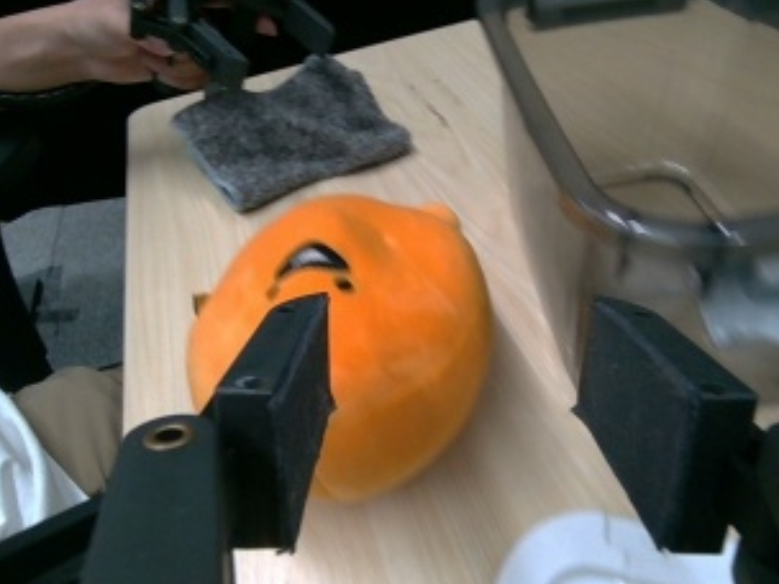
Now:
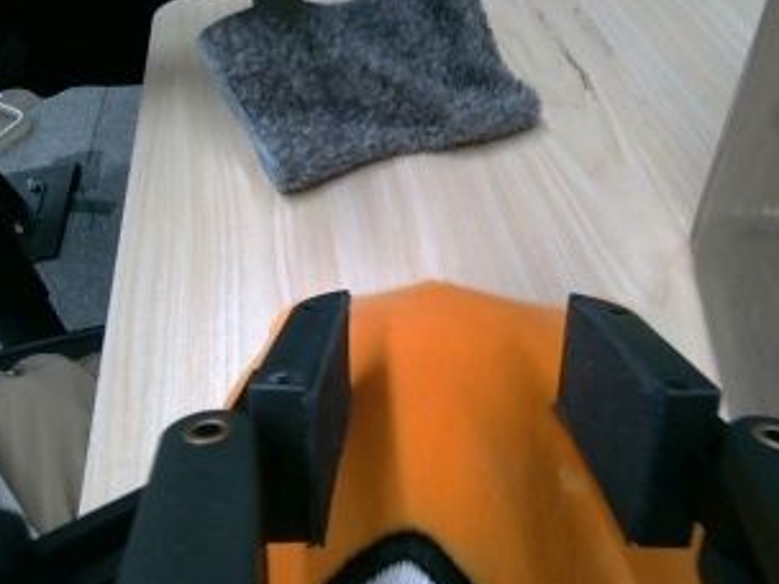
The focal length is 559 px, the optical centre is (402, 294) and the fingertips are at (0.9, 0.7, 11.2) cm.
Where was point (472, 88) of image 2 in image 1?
[363, 131]
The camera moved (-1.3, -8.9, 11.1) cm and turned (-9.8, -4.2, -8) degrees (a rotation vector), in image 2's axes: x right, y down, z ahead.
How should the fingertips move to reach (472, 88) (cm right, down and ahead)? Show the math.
In image 1: (363, 131)
Lens distortion: small
Corrected for the turn = (363, 131) rotated by (9.8, 4.2, 8) degrees = (434, 20)
Disparity in y = 20 - 88 = -68 px
Pixels from centre = 20 - 294 = -274 px
Depth = (focal length × move down - pixels from centre × move ahead) / disparity = (559 × (-8.9) - (-274) × 11.1) / (-68) = (-4975.1 - (-3041.4)) / (-68) = -1933.7 / (-68) = 28.4 cm
Right of the camera = (x - centre x) × depth / focal length = (472 - 402) × 28.4 / 559 = 3.6 cm
Down from the camera = (y - centre y) × depth / focal length = (88 - 294) × 28.4 / 559 = -10.5 cm
From the fingertips = (right, down, depth) - fingertips = (3.6, -10.5, 28.4) - (0.9, 0.7, 11.2) = (2.7, -11.2, 17.2) cm
Is that point where the fingertips would close? no
